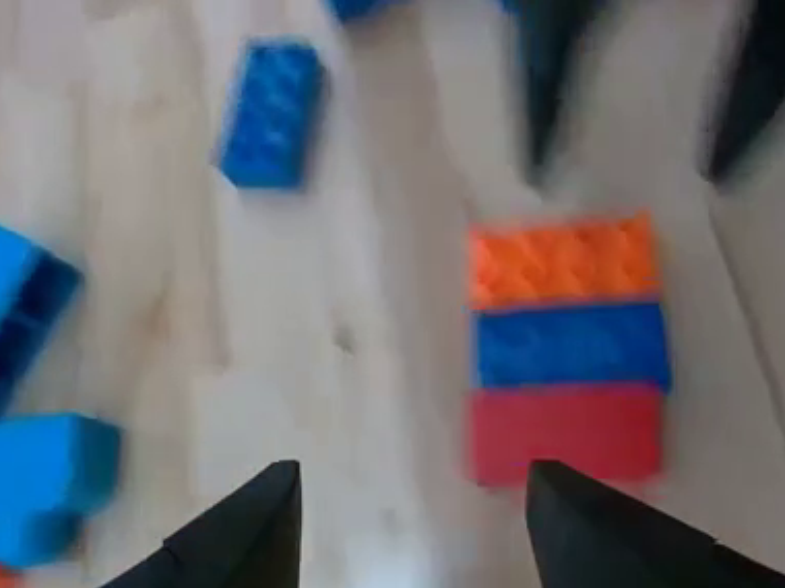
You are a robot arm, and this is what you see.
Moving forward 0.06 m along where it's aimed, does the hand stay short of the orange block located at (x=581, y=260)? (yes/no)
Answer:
Yes
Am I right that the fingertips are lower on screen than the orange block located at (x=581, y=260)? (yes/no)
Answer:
Yes.
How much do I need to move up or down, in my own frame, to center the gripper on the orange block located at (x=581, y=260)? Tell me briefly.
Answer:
Should be 0.013 m up.
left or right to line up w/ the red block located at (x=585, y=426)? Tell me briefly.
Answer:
Going by the photo, right.
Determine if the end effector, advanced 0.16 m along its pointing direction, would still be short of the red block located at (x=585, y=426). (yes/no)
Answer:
No
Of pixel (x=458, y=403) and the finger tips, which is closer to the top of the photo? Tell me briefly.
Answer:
Pixel (x=458, y=403) is closer to the top edge than the finger tips.
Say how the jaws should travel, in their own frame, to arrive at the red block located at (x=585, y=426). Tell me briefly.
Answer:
Move 0.065 m right, 0.033 m down and 0.100 m forward.
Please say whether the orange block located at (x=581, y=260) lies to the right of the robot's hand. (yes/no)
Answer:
Yes
